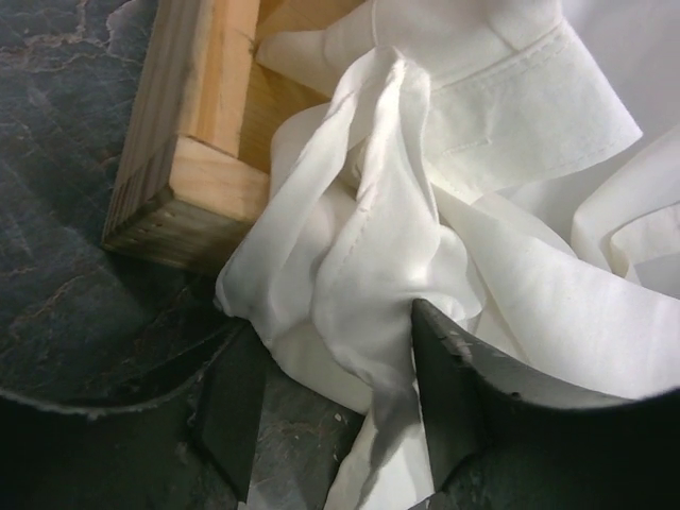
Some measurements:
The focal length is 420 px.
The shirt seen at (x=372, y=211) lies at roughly 11.7 centimetres from the camera.
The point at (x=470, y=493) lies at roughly 8.2 centimetres from the camera.
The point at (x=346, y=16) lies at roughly 13.9 centimetres from the camera.
